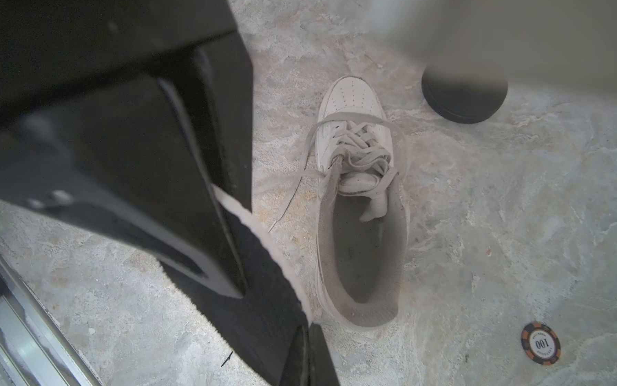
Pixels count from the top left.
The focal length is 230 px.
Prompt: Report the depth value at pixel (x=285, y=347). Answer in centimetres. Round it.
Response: 10

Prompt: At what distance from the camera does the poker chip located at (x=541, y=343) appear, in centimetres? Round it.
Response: 26

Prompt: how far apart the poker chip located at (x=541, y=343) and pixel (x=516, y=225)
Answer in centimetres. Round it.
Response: 13

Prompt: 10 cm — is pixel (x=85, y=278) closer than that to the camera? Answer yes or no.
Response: No

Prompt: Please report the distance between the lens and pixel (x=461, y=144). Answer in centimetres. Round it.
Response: 34

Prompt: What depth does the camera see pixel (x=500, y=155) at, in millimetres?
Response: 330

